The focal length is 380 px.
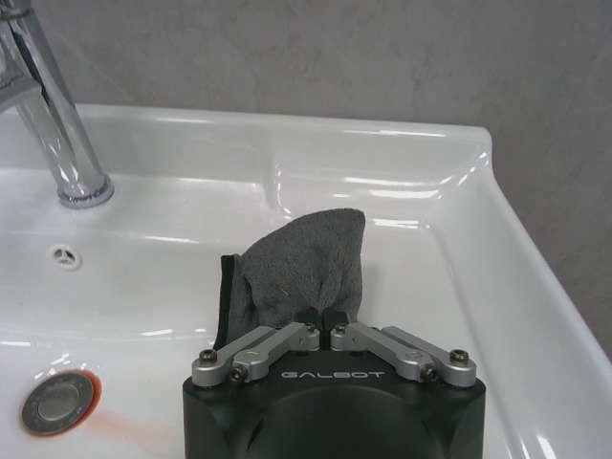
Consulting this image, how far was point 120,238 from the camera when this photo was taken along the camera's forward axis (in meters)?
0.33

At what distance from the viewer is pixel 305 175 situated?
37.6cm

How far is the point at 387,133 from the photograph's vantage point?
0.36m

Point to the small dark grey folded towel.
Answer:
(307,273)
